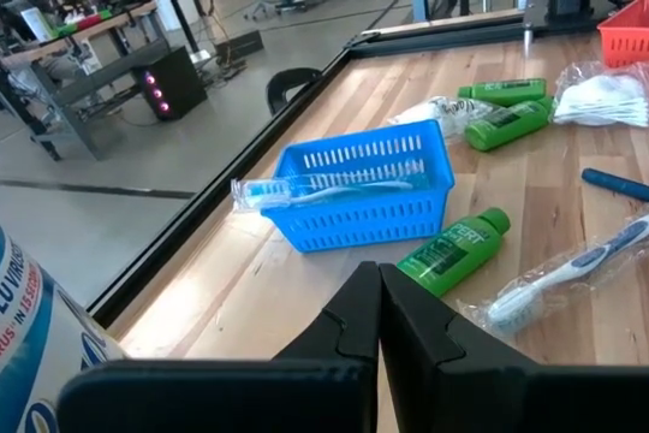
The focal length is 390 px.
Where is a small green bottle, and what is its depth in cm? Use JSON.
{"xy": [447, 259], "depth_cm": 27.5}
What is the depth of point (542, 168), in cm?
36.0
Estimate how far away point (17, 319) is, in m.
0.10
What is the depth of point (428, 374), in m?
0.06
